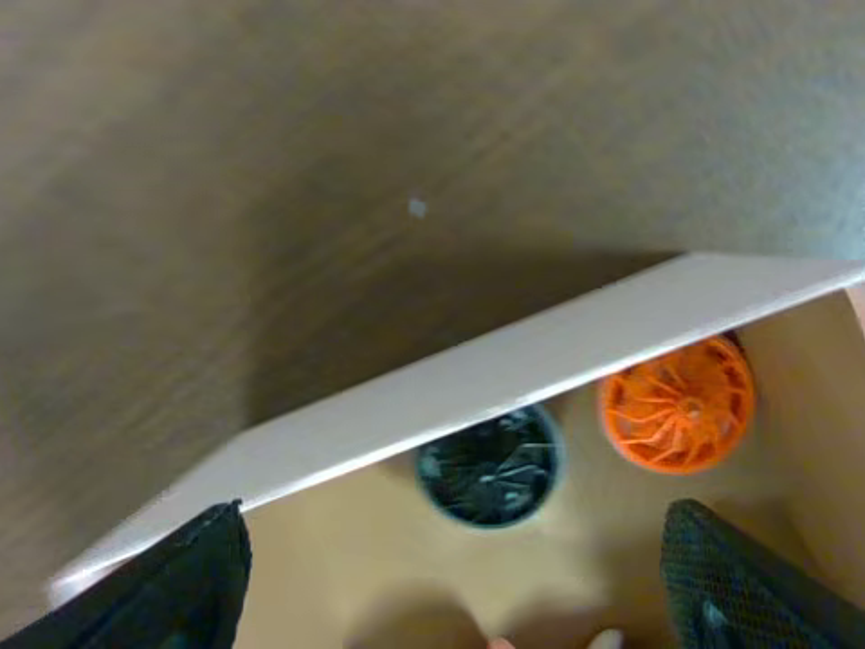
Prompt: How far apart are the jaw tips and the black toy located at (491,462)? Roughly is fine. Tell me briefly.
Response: 11 centimetres.

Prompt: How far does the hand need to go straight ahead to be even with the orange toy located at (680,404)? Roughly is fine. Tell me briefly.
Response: About 9 centimetres, forward only.

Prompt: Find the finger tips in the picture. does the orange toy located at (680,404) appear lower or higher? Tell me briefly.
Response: The orange toy located at (680,404) is higher in the picture.

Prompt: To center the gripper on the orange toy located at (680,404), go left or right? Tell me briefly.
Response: Right.

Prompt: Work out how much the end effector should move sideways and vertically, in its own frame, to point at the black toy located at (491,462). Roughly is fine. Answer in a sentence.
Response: In the gripper's own frame, pointing the fingers straight at the black toy located at (491,462) calls for a shift of 1 centimetre to the right and 6 centimetres down.

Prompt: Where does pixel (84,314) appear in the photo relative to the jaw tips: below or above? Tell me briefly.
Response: In the photo, pixel (84,314) is above the jaw tips.

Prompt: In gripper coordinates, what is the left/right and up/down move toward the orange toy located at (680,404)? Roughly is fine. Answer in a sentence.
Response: Go 7 centimetres to the right and 4 centimetres down.

